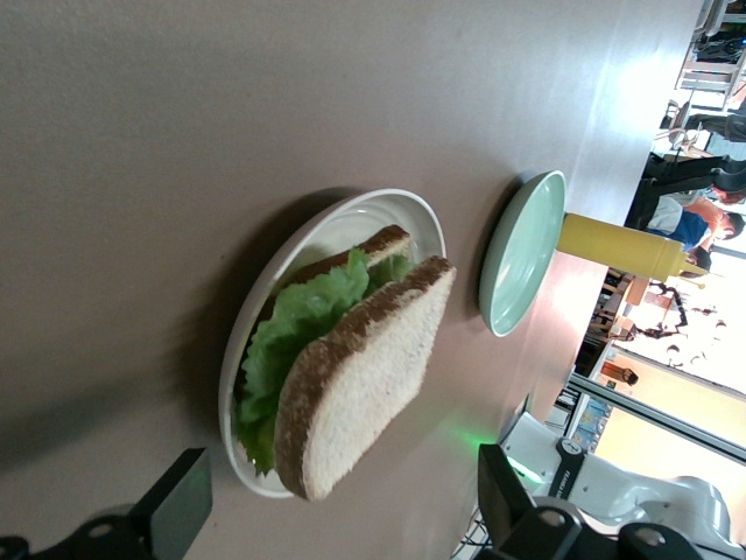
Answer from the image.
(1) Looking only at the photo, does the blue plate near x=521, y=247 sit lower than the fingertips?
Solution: no
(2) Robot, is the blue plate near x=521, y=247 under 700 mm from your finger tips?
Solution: yes
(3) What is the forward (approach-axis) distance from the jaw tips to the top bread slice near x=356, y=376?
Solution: 35 mm
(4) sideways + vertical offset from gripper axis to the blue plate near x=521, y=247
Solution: right by 187 mm and up by 73 mm
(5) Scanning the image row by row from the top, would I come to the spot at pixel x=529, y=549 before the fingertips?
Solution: no
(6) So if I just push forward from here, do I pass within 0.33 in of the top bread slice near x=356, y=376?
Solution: no
